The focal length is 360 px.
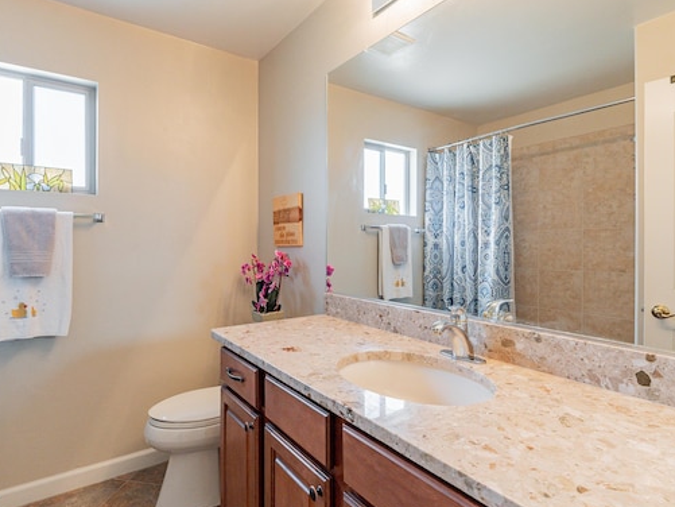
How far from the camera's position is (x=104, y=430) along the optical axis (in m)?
1.90

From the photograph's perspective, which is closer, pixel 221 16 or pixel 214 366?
pixel 221 16

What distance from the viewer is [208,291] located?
2222 millimetres

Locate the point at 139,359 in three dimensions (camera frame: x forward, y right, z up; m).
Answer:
(2.00, -1.12, -0.59)

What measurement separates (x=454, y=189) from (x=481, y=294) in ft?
1.25

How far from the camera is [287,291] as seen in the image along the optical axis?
2150 millimetres

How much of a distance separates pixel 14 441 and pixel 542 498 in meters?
2.22

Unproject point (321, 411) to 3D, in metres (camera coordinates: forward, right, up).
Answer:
(0.89, -0.04, -0.38)

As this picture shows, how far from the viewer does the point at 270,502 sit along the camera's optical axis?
3.66 ft

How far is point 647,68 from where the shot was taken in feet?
2.93

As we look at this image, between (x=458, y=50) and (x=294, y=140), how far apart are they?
1010 millimetres

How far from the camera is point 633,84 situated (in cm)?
91

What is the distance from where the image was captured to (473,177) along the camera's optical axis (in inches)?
50.4

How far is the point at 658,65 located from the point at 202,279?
2139 mm

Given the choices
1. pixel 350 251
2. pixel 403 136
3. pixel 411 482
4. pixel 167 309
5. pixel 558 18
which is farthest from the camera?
pixel 167 309

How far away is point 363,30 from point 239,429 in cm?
172

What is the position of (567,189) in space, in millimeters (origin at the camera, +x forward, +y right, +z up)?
(1034, 626, 177)

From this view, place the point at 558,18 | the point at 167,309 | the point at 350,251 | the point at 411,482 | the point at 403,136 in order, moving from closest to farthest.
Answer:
1. the point at 411,482
2. the point at 558,18
3. the point at 403,136
4. the point at 350,251
5. the point at 167,309

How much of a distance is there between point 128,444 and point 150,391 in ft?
0.93

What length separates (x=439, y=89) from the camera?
1.36 meters

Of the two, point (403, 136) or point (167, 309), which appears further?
point (167, 309)

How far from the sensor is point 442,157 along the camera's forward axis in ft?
4.44

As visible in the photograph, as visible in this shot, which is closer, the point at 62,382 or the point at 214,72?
the point at 62,382
